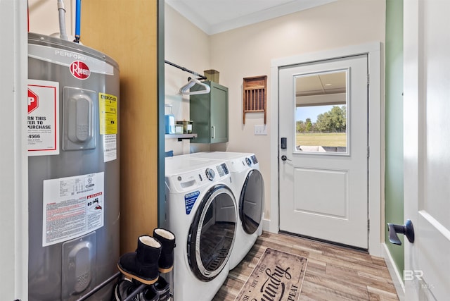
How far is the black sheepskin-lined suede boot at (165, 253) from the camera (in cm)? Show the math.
Edges: (160, 228), (168, 272)
Actual size ≈ 20.0 cm
Apparent size = √((168 - 160)² + (272 - 228)²) = 45 px
Focal length ≈ 210 px
Depth = focal length × actual size / apparent size = 210 × 20.0 / 45 = 93.3 cm
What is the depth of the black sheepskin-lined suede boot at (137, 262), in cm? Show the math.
Edges: (144, 235), (144, 284)
Actual size ≈ 19.4 cm
Apparent size = 284 - 235 = 49 px
Depth = focal length × actual size / apparent size = 210 × 19.4 / 49 = 83.1 cm
